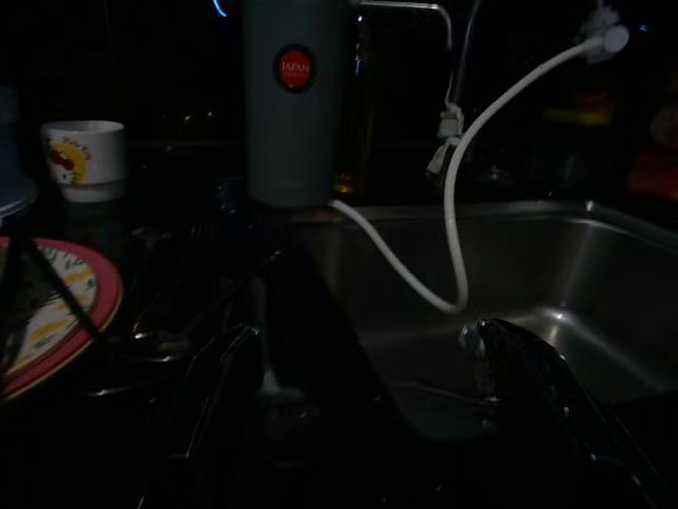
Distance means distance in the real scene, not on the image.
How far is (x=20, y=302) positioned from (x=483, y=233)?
1.827 feet

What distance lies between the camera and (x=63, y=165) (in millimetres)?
457

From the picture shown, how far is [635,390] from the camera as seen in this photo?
57.6 cm

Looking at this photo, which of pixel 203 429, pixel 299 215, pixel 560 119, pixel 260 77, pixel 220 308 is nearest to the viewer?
pixel 203 429

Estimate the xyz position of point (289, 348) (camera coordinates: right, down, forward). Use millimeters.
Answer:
(-36, 62, 286)

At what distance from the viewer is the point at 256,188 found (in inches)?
20.35

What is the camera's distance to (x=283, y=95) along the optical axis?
0.456m

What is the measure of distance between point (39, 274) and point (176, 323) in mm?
102

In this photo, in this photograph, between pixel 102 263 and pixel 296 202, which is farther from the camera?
pixel 296 202

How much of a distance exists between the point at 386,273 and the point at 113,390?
414mm

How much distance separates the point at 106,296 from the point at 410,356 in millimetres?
439

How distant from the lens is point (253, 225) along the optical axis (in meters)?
0.467

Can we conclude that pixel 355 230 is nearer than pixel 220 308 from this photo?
No

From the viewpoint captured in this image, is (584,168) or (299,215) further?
(584,168)

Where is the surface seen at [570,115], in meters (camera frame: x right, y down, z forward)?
(0.356, -0.220, 0.670)

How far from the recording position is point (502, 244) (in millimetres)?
657

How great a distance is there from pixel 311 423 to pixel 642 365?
0.578 meters

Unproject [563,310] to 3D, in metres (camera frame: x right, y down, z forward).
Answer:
(0.355, 0.089, 0.694)

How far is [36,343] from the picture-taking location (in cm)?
23.4

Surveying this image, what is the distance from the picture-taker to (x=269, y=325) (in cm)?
30.7

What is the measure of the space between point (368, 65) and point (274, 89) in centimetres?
13.7

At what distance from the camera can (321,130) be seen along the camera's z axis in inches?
19.28

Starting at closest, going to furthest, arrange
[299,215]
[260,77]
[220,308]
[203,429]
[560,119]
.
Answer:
[203,429] → [220,308] → [260,77] → [299,215] → [560,119]
